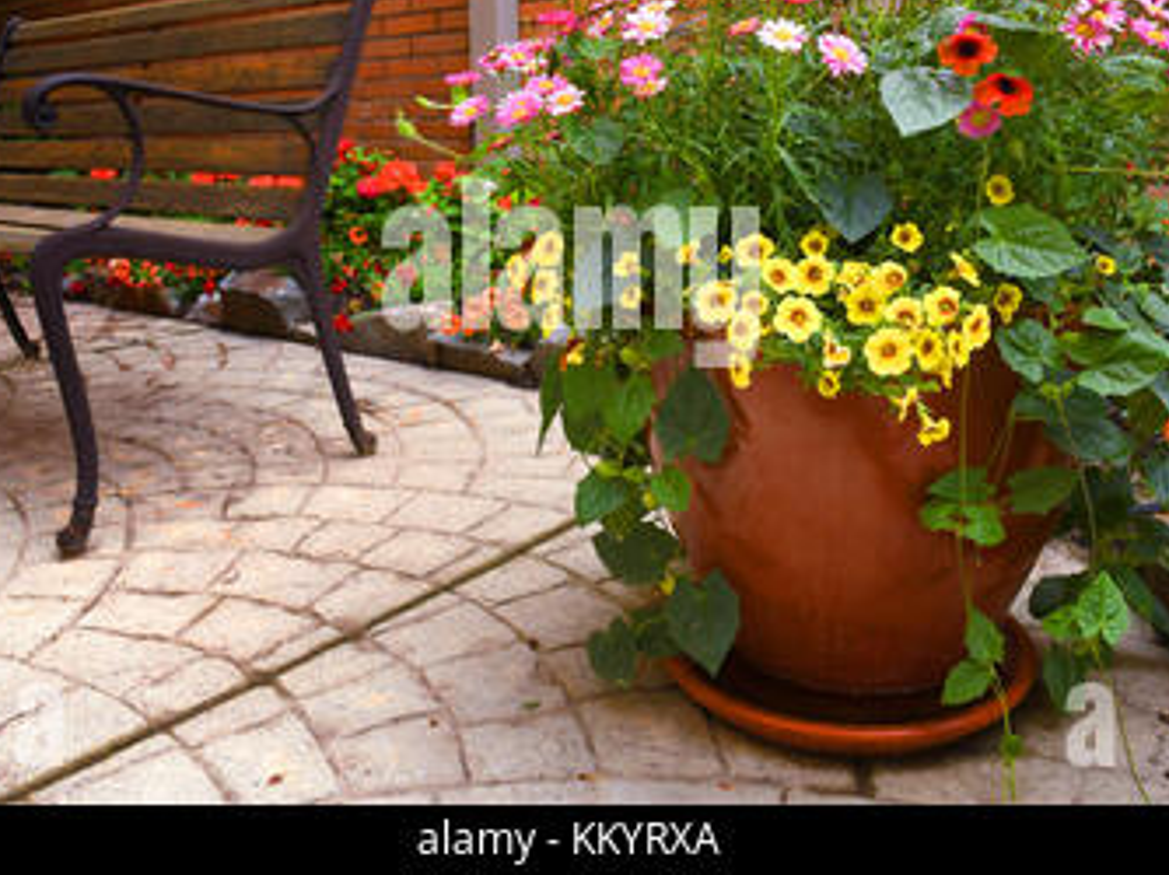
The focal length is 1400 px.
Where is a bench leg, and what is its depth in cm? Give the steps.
Pixel: (71, 400)
Opposite edges: (47, 257), (85, 547)
Size in the image = √((85 - 47)² + (547 - 257)²) = 292 px
True size ≈ 43.2 cm
Distance from the camera = focal length · true size / size in the image = 1400 · 43.2 / 292 = 207.1 cm
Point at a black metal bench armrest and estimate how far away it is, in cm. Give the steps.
Pixel: (134, 124)
Opposite edges: (26, 120), (327, 103)
Size in the image = √((327 - 26)² + (120 - 103)²) = 301 px
True size ≈ 43.3 cm
Distance from the camera = focal length · true size / size in the image = 1400 · 43.3 / 301 = 201.4 cm
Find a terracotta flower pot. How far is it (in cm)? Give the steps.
Pixel: (855, 530)
Opposite edges: (687, 554), (1055, 516)
Size in the image = √((1055 - 687)² + (554 - 516)²) = 370 px
True size ≈ 39.1 cm
Distance from the camera = focal length · true size / size in the image = 1400 · 39.1 / 370 = 147.9 cm
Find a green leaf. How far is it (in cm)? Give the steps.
Pixel: (1027, 243)
Opposite edges: (981, 222), (1083, 260)
Size in the image = √((1083 - 981)² + (260 - 222)²) = 109 px
True size ≈ 10.6 cm
Distance from the camera = focal length · true size / size in the image = 1400 · 10.6 / 109 = 136.1 cm
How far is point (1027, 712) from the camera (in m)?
1.581
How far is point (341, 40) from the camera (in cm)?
240.8
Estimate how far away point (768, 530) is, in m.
1.488
